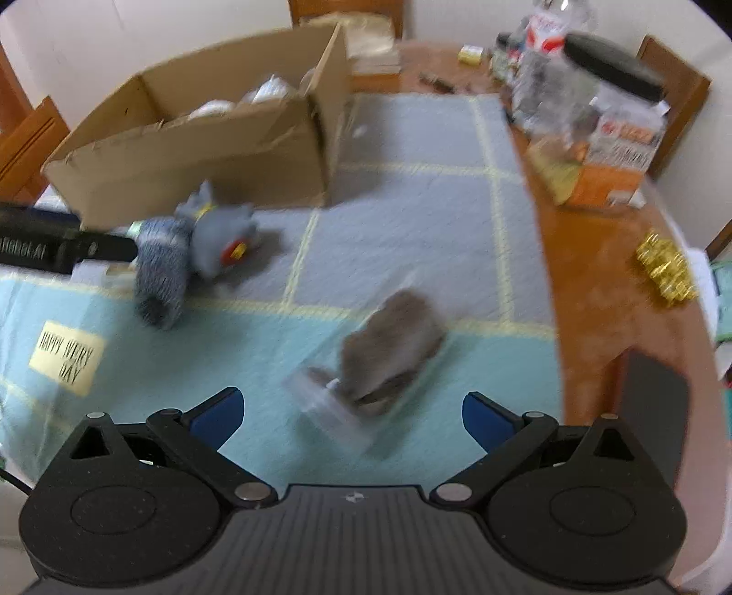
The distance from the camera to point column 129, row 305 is 9.5 inches.
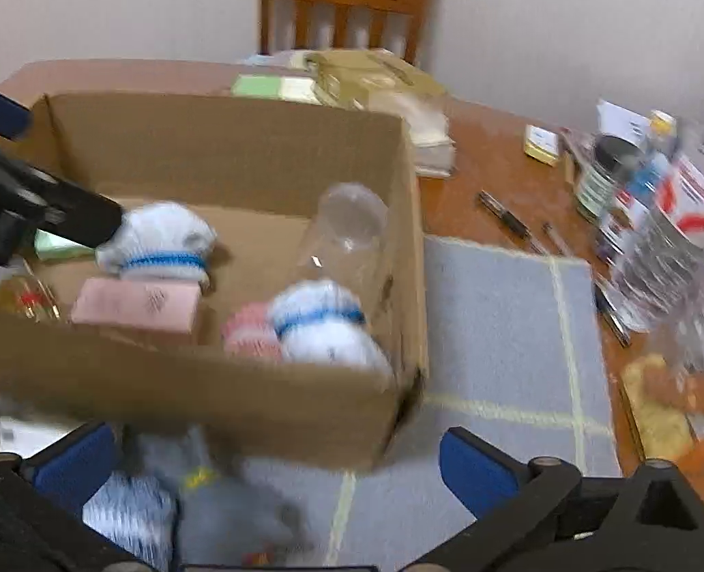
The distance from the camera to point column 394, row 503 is 10.3 inches.
